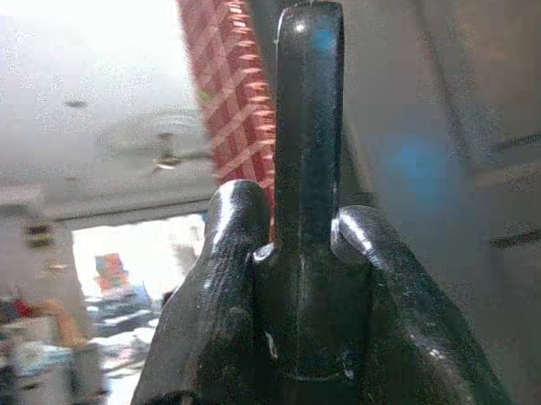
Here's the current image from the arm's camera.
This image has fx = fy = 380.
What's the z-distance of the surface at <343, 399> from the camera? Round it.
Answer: 7 centimeters
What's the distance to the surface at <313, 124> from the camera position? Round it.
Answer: 6 centimeters
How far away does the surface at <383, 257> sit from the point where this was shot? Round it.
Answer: 7 centimeters
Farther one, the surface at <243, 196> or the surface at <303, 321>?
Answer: the surface at <243, 196>
